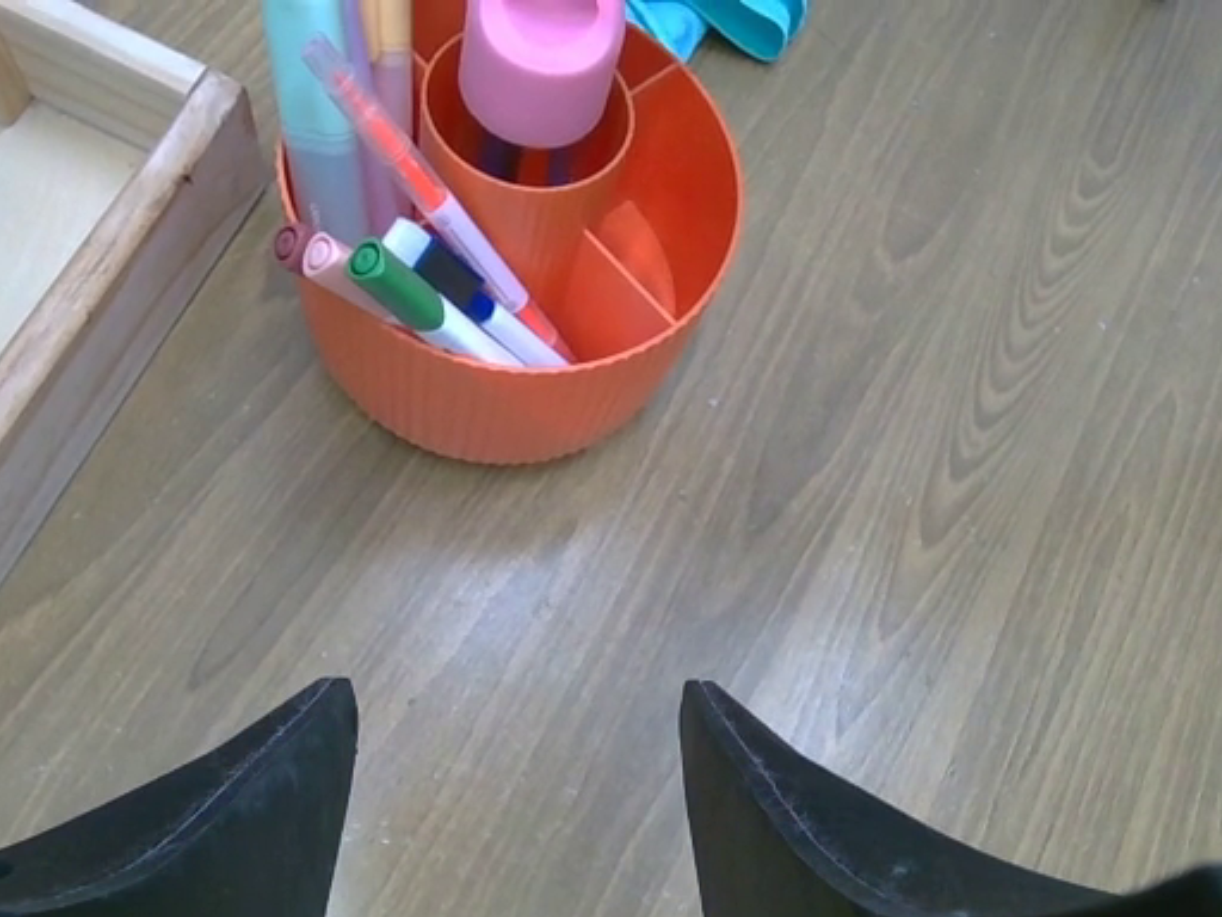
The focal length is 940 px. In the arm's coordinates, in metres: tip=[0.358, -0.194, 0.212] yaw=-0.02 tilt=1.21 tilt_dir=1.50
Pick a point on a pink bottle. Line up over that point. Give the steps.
Pink bottle: pixel (540, 58)
Where the gripper would land: (462, 814)
Error right in the image ≈ 0.008 m
Error up in the image ≈ 0.174 m
Image right, in the arm's axes = (cos(yaw), sin(yaw)) = (cos(-0.02), sin(-0.02)) = (1.000, -0.020)
Image up, in the arm's axes = (-sin(yaw), cos(yaw)) = (0.020, 1.000)
Move = error right × image right + error up × image up = 0.008 × (1.000, -0.020) + 0.174 × (0.020, 1.000) = (0.011, 0.174) m
Target = tip + move = (0.358, -0.194) + (0.011, 0.174) = (0.369, -0.020) m
Distance to move = √(0.011² + 0.174²) = 0.174 m
Lined up before moving (within 0.02 m)? 0.174 ≥ 0.02, so no
